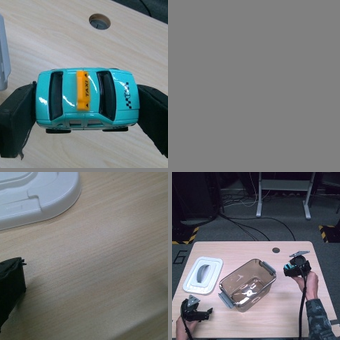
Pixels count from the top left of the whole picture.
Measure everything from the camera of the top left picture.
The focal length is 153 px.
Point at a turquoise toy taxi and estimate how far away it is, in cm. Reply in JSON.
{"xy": [86, 97], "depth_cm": 8.0}
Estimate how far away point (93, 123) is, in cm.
8.2
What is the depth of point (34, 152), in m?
0.214
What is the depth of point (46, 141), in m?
0.222
